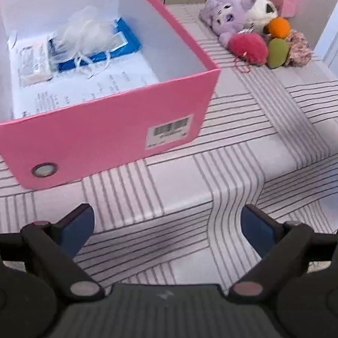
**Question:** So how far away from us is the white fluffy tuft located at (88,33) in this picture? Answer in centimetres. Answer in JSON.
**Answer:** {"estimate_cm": 33.0}

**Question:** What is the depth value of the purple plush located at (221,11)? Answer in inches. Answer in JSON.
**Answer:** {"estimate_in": 16.6}

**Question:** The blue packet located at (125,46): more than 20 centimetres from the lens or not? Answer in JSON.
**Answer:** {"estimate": true}

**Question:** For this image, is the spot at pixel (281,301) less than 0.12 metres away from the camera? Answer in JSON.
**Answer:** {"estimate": true}

